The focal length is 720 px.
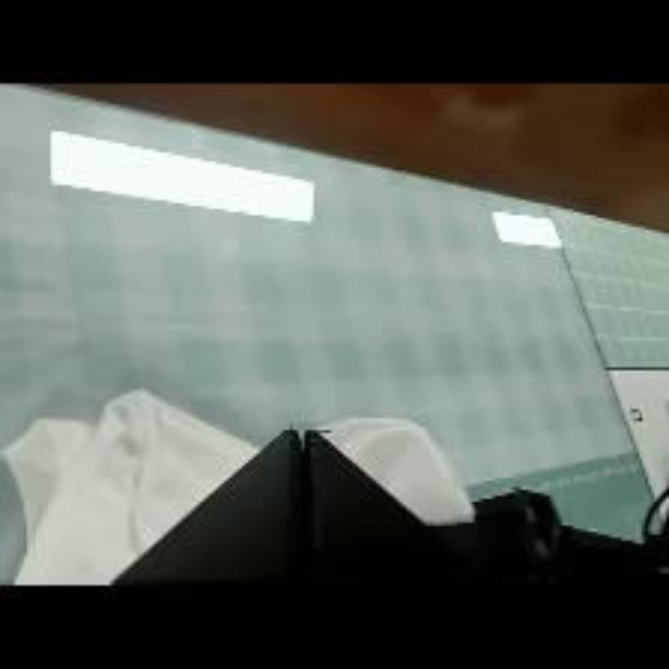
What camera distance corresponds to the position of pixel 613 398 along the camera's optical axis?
0.937 metres

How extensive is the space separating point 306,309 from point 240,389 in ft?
0.378

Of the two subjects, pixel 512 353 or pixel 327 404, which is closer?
pixel 327 404

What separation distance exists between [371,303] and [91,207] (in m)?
0.286

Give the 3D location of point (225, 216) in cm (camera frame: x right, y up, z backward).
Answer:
(-7.6, 11.4, -63.2)

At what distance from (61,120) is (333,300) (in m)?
0.279

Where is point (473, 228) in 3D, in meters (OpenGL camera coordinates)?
(0.197, 0.143, -0.873)

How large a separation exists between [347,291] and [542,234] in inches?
16.05

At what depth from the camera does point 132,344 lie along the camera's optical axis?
53.0 centimetres

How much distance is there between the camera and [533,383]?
32.85 inches

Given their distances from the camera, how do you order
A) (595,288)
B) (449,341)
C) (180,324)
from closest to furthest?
(180,324) → (449,341) → (595,288)

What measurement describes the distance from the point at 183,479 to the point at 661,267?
3.213 feet

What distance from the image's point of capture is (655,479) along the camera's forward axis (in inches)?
36.40

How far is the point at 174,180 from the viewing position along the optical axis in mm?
611

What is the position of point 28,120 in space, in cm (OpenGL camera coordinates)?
(-21.5, 17.1, -54.4)

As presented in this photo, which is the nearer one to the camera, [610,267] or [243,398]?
[243,398]

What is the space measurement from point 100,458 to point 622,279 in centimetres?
87.5

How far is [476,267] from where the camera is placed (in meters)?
0.846

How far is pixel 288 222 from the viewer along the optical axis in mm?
678

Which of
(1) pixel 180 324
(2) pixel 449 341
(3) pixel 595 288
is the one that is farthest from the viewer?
(3) pixel 595 288

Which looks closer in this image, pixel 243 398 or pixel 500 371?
pixel 243 398

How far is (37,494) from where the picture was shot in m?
0.449

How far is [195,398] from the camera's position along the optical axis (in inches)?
21.49
